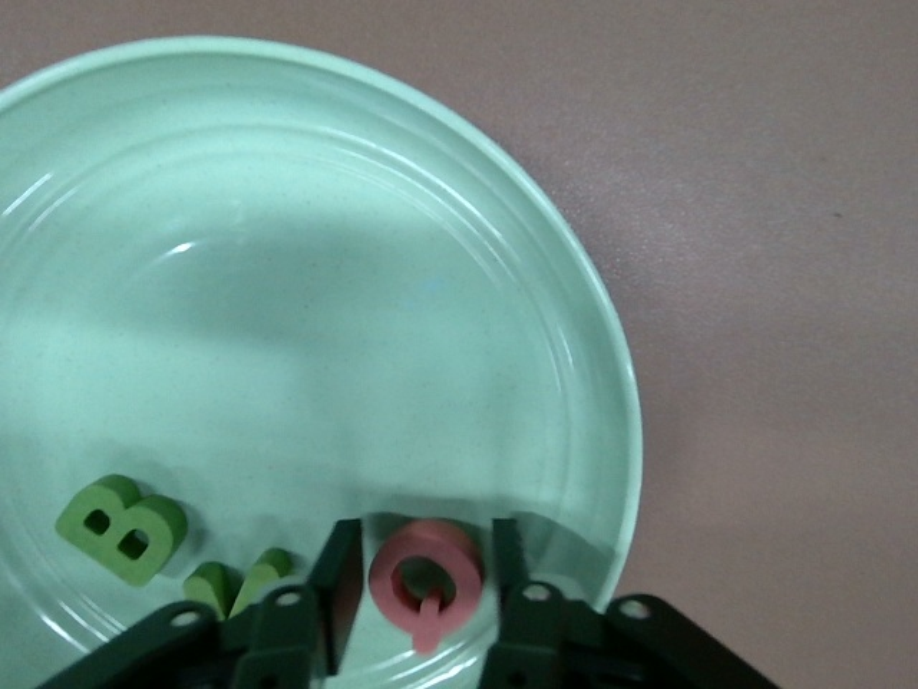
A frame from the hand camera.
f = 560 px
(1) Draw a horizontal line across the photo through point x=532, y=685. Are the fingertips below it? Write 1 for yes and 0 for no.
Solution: 0.
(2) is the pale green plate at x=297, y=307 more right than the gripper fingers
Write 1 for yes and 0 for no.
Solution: 0
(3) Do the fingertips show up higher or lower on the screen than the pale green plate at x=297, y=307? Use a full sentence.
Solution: The fingertips are lower in the image.
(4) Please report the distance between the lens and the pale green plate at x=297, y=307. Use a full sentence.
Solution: Along the camera's viewing axis, the pale green plate at x=297, y=307 is 15.0 centimetres out.
